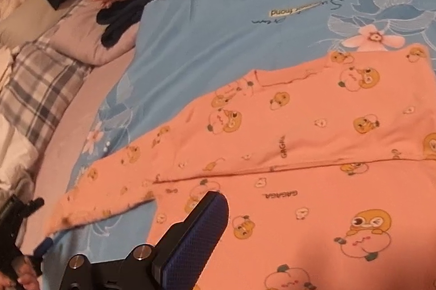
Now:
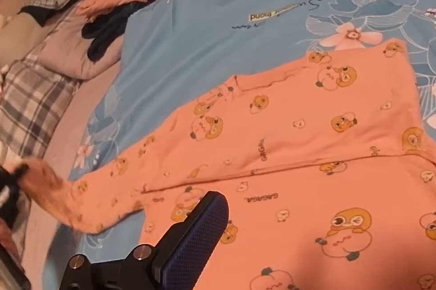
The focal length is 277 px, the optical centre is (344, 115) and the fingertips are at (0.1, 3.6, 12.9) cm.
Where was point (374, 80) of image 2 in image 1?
[397, 84]
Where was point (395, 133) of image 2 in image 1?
[416, 138]
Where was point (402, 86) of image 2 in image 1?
[425, 91]
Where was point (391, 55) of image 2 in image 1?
[414, 60]
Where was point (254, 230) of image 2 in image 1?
[271, 226]
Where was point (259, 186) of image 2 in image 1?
[278, 183]
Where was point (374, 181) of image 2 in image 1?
[395, 183]
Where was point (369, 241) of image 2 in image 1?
[388, 242]
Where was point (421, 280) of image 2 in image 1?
out of view
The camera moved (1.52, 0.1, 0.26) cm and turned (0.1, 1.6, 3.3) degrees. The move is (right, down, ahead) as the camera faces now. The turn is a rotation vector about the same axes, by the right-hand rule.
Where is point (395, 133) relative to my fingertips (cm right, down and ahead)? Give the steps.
Same point in image 1: (416, 138)
Lens distortion: too large to triangulate
Depth ≈ 25.2 cm
Right of the camera = (x - centre x) · depth / focal length = (395 - 344) · 25.2 / 277 = 4.6 cm
Down from the camera = (y - centre y) · depth / focal length = (133 - 115) · 25.2 / 277 = 1.6 cm
Offset = (right, down, depth) - fingertips = (4.6, 1.6, 25.2) - (0.1, 3.6, 12.9) = (4.5, -2.0, 12.3) cm
Would closing now pinch that exact spot? no
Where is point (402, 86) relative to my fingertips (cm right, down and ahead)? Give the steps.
Same point in image 1: (425, 91)
Lens distortion: too large to triangulate
Depth ≈ 27.5 cm
Right of the camera = (x - centre x) · depth / focal length = (402 - 344) · 27.5 / 277 = 5.8 cm
Down from the camera = (y - centre y) · depth / focal length = (86 - 115) · 27.5 / 277 = -2.9 cm
Offset = (right, down, depth) - fingertips = (5.8, -2.9, 27.5) - (0.1, 3.6, 12.9) = (5.7, -6.5, 14.6) cm
Would closing now pinch that exact spot? no
